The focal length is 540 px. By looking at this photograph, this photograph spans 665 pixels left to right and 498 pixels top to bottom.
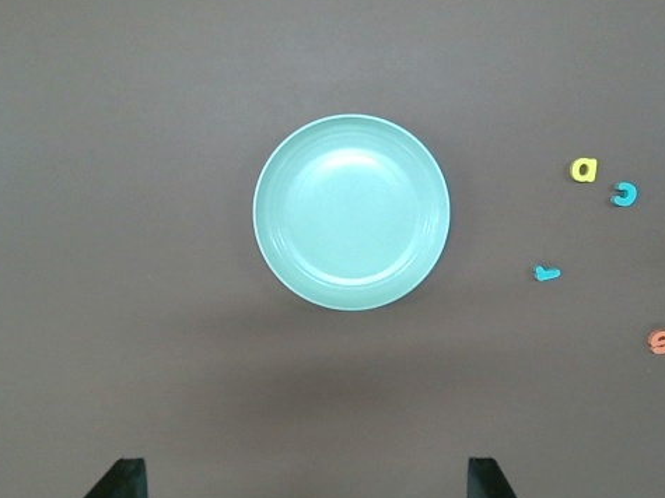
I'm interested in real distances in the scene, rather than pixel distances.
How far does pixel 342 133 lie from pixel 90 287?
314 mm

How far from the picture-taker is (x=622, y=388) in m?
0.592

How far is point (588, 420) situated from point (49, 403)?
1.986 feet

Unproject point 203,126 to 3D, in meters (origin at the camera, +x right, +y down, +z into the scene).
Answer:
(-0.131, -0.125, 0.560)

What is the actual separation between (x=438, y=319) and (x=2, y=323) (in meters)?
0.475

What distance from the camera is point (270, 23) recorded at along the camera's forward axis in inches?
21.48

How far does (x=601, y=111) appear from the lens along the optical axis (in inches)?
21.76

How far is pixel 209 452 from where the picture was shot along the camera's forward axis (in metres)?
0.608

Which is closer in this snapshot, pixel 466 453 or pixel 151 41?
pixel 151 41

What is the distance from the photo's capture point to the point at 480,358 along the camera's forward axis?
59.0cm

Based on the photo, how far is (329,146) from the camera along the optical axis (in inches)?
21.65

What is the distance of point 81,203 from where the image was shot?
573 mm

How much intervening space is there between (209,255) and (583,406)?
1.463ft

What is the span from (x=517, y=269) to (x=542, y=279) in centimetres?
2.8

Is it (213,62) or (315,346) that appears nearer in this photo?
(213,62)

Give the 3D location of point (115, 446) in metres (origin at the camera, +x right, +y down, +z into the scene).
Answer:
(-0.245, 0.224, 0.609)

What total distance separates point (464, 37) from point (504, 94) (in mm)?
70

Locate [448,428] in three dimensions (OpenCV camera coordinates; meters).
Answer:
(0.131, 0.202, 0.601)

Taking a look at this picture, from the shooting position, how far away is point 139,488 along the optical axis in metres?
0.144

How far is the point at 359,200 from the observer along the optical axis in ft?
1.844

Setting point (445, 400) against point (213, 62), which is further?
point (445, 400)
